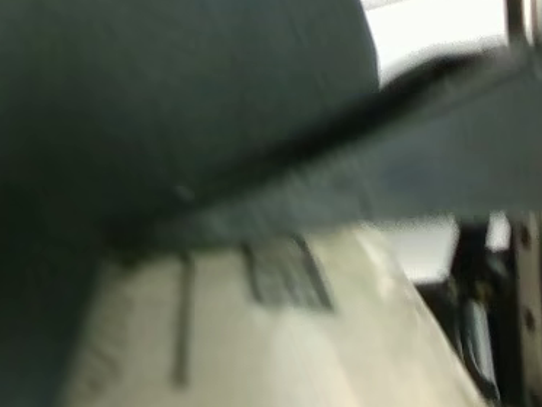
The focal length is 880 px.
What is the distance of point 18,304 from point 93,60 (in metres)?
0.13

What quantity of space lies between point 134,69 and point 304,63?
0.683 feet

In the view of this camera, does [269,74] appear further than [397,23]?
No

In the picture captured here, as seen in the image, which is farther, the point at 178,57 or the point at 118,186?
the point at 178,57

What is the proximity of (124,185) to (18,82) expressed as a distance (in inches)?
3.25

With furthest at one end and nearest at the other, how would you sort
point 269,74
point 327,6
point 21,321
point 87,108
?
point 327,6, point 269,74, point 87,108, point 21,321

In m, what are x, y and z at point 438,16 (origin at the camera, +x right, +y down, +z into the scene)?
(0.137, -0.154, 0.748)

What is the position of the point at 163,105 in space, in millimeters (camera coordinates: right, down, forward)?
(-58, -54, 478)

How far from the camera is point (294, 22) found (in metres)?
0.63

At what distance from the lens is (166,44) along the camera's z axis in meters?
0.49

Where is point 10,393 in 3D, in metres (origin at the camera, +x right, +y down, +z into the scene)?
(-0.107, 0.078, 0.359)

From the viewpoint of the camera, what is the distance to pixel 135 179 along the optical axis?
1.474 ft

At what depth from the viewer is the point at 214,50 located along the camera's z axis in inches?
20.94

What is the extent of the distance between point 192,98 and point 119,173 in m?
0.09

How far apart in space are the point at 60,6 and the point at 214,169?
14.6cm

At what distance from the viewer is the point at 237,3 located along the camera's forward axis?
1.847ft

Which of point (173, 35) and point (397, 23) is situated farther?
point (397, 23)

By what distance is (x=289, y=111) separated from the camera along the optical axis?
24.17 inches

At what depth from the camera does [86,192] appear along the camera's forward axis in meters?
0.41

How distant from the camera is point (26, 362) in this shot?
0.37 m

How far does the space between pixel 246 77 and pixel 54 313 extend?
0.763 feet

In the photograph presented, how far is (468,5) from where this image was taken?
736 millimetres

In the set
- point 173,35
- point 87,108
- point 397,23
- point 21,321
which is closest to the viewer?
point 21,321
